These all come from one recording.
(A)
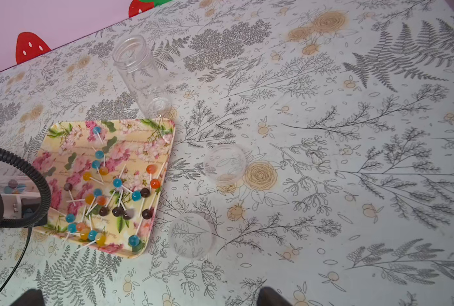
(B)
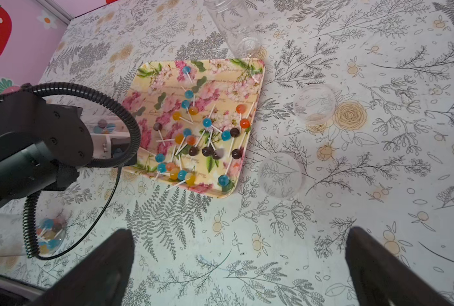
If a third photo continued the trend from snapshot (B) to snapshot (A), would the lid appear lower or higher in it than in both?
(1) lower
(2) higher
1
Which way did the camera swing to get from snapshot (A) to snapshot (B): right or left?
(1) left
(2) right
1
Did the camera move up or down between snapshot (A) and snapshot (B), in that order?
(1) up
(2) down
2
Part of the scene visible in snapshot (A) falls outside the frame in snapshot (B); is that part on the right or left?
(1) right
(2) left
1
